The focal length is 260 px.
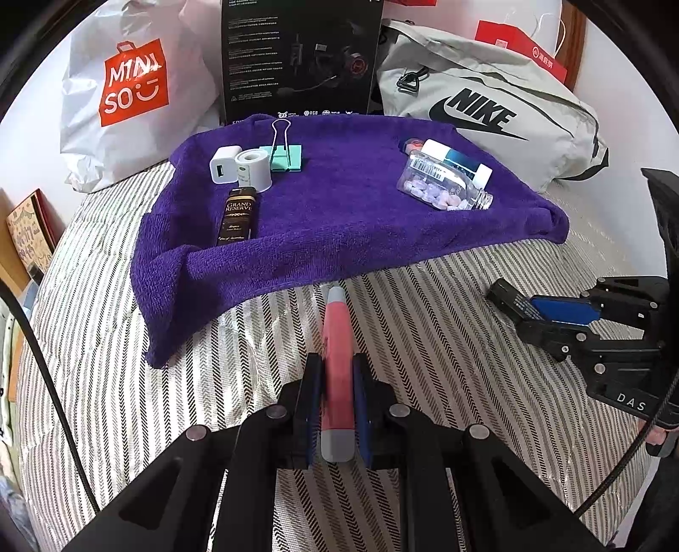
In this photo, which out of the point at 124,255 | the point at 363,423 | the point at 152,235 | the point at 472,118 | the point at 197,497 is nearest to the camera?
the point at 197,497

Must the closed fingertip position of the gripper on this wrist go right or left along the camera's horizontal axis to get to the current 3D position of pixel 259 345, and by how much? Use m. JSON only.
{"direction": "left", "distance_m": 0.040}

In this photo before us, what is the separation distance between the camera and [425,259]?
0.570ft

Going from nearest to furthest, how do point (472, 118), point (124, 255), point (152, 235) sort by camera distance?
point (152, 235), point (124, 255), point (472, 118)

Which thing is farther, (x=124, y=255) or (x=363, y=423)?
(x=124, y=255)

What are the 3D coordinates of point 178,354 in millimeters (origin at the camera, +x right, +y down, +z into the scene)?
(-87, 33, 123)

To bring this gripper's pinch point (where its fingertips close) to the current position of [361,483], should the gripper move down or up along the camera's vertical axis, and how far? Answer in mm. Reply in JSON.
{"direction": "down", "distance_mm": 49}

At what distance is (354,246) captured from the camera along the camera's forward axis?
140 millimetres

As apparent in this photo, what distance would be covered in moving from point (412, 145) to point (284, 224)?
0.187m

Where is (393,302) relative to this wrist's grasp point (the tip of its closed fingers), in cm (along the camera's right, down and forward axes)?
(3.5, -3.0, 2.3)

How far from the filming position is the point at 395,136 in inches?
11.10

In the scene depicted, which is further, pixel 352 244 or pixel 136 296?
pixel 352 244

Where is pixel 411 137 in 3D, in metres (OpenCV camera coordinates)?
(0.099, -0.205, 0.286)

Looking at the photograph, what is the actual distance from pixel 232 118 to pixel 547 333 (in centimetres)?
41.2

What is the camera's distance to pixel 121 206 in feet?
0.655

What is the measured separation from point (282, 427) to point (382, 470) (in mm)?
59

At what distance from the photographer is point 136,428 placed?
0.310ft

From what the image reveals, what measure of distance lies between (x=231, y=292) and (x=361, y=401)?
92mm

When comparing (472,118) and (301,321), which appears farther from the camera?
(472,118)

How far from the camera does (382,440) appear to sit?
0.223 ft

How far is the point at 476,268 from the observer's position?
17.6 cm

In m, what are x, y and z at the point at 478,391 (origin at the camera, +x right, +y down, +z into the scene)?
(0.079, 0.054, 0.122)

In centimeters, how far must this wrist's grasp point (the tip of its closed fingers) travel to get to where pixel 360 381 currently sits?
3.6

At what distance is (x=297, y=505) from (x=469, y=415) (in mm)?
96

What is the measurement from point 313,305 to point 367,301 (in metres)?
0.031

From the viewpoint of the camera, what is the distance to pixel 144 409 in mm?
102

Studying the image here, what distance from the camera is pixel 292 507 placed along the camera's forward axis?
8.5 cm
